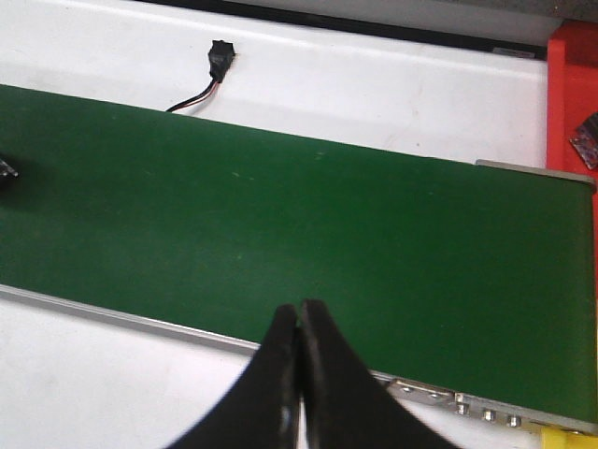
**Does the robot need to move its hand up or down, as its camera sees things, to point at the small black connector @ x=220, y=55?**
Up.

**What lateral offset do the fingertips have to make up to be aligned with the small black connector @ x=220, y=55 (cm)?**
7.7 centimetres to the left.

